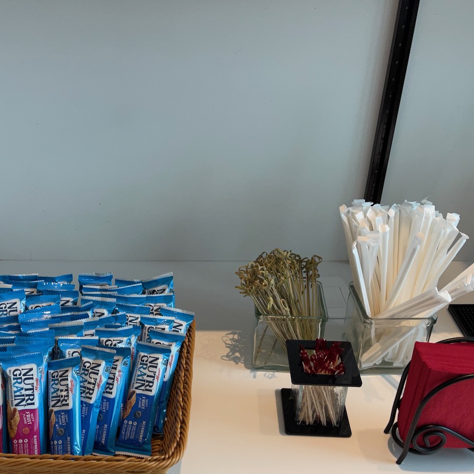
Question: The red paper napkin at x=467, y=394 is how far from the camera?
Answer: The camera is 0.854 m from the red paper napkin at x=467, y=394.

Question: Find the distance between the glass jar of bamboo skewers at x=283, y=304 and the wicker basket at x=14, y=469.
Answer: My estimate is 0.415 m.

Question: How far away from the viewer does the black metal napkin holder at x=440, y=432 sit?
Answer: Depth: 0.872 m.

Question: what is distance of the wicker basket at x=14, y=469 to the camera
Answer: Somewhere near 0.836 m.

Question: Distance of the glass jar of wrapped straws at x=401, y=278 from the lens?
Answer: 0.956 m, roughly.

Question: How far away does the blue snack bar wrapper at x=142, y=399 sit from the point where this was shot?
Answer: Somewhere near 0.924 m.

